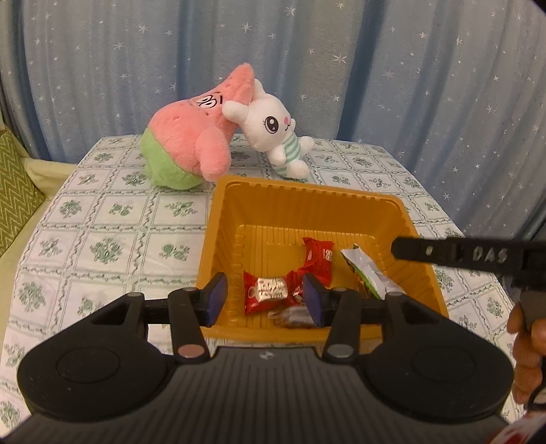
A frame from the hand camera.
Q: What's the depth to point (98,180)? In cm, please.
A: 39.9 cm
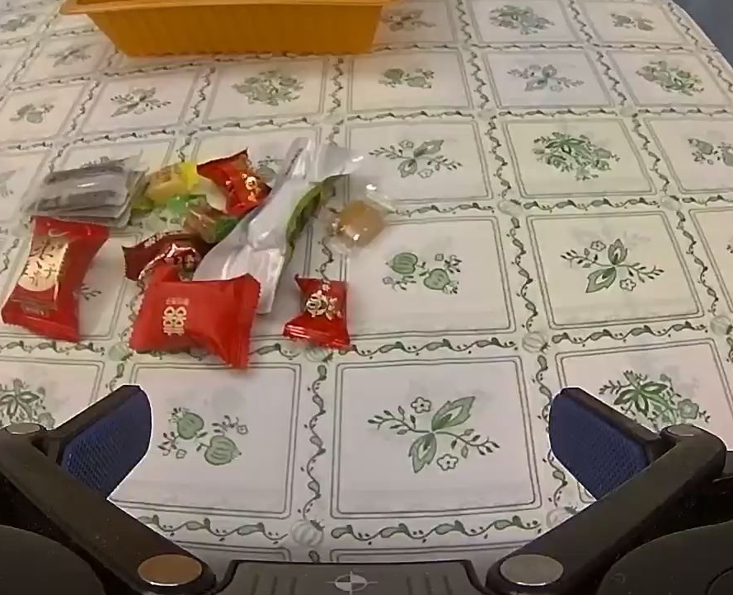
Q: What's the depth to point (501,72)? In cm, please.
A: 41.5 cm
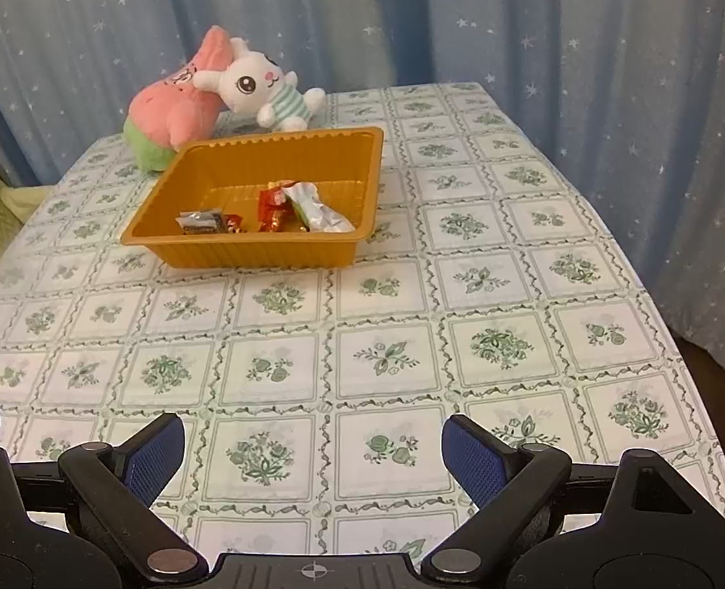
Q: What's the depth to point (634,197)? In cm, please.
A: 92.7 cm
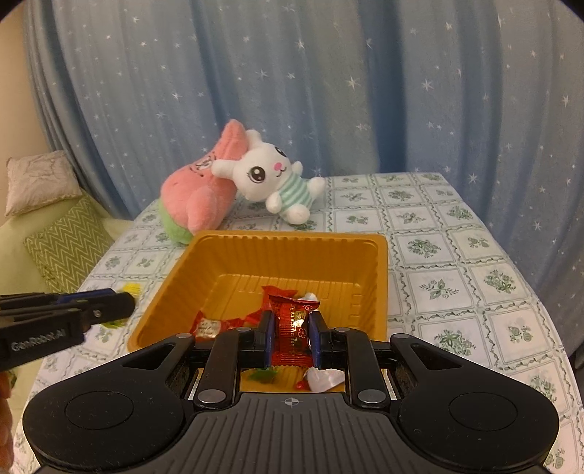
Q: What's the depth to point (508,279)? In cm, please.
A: 30.2 cm
